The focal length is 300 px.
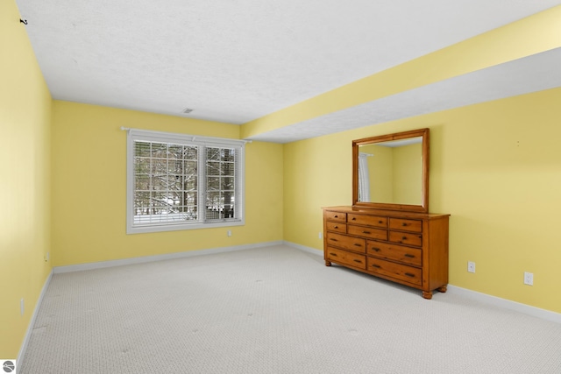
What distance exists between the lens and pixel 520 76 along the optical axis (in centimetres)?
254

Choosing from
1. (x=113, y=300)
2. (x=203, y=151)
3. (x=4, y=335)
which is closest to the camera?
(x=4, y=335)

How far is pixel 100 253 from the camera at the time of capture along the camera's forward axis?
458 cm

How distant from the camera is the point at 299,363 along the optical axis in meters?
2.12

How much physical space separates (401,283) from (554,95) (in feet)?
8.02

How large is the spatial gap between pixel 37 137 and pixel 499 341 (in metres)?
4.67

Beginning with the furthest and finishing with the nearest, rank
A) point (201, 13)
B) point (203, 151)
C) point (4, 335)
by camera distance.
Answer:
1. point (203, 151)
2. point (201, 13)
3. point (4, 335)

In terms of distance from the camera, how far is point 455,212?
11.8 feet

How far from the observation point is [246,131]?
18.8ft

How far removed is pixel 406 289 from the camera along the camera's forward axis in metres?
3.67

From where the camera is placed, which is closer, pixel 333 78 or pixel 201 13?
pixel 201 13

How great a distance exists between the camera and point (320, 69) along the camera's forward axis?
10.3 ft

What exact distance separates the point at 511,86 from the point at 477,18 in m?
0.96

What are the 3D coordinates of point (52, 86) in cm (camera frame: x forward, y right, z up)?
(369, -280, 124)

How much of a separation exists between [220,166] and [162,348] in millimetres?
3840

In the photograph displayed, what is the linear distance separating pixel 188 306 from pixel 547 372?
2960 millimetres

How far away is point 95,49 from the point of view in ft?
8.95

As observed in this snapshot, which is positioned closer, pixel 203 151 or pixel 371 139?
pixel 371 139

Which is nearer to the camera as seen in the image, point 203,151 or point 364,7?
point 364,7

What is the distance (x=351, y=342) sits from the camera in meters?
2.40

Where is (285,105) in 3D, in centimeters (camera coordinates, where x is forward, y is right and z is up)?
(447, 7, 121)

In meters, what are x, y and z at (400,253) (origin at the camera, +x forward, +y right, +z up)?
(3.65, 1.46, -0.81)

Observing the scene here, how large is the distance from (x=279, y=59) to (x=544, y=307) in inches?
137
